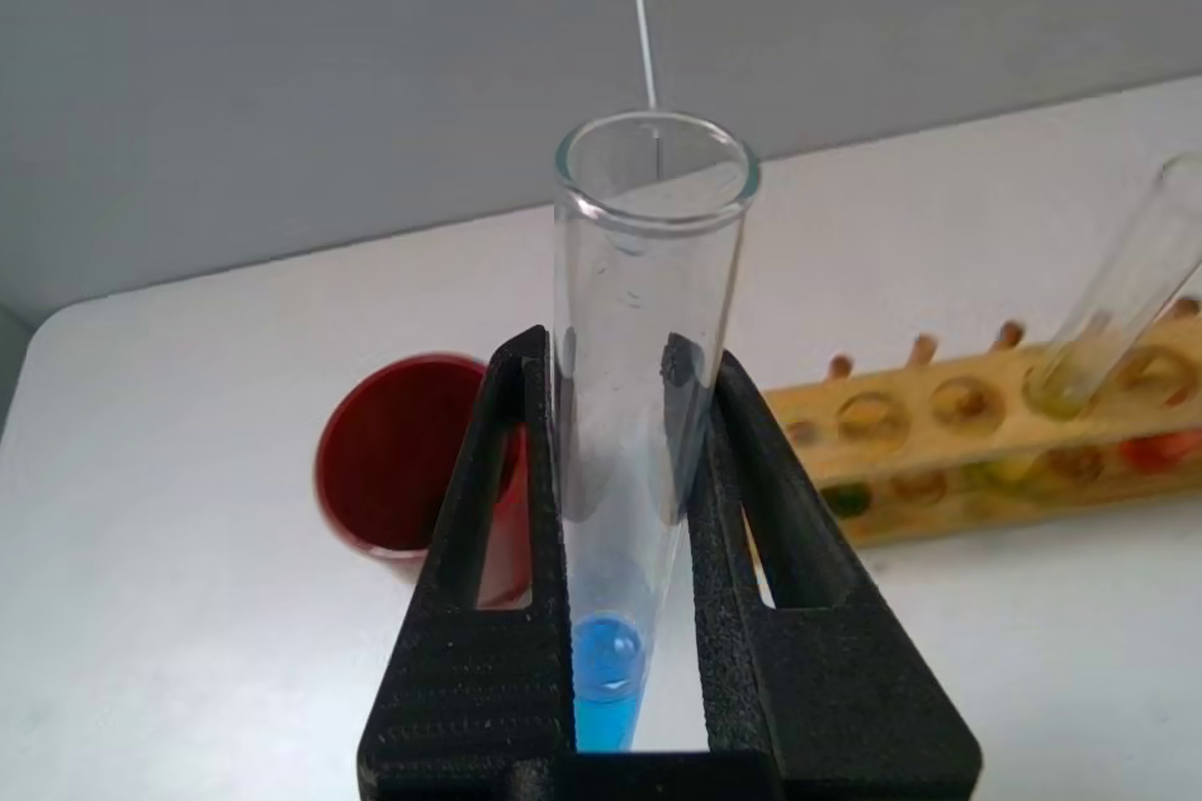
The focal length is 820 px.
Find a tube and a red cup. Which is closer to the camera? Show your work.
Tube: pixel (1080, 364), depth ≈ 23.6 cm
Red cup: pixel (393, 431), depth ≈ 33.8 cm
Comparison: 23.6 < 33.8
Closer to the camera: tube
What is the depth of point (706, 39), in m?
0.38
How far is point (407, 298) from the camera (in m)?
0.46
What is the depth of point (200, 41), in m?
0.36
